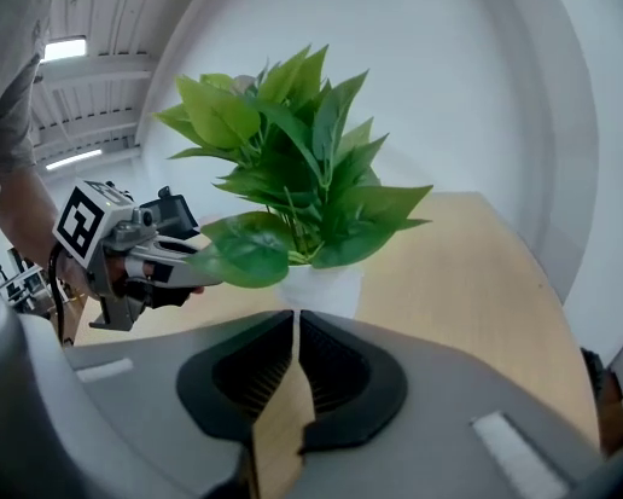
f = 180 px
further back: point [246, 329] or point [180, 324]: point [180, 324]
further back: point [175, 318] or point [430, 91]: point [430, 91]
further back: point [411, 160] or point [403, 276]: point [411, 160]
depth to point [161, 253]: 5.9 in
